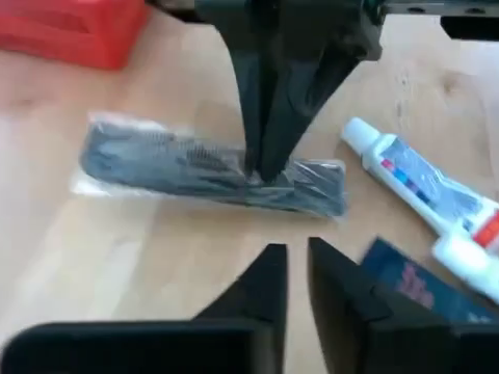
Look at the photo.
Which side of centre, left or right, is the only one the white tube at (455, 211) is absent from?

left

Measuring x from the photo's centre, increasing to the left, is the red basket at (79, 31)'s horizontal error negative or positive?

positive

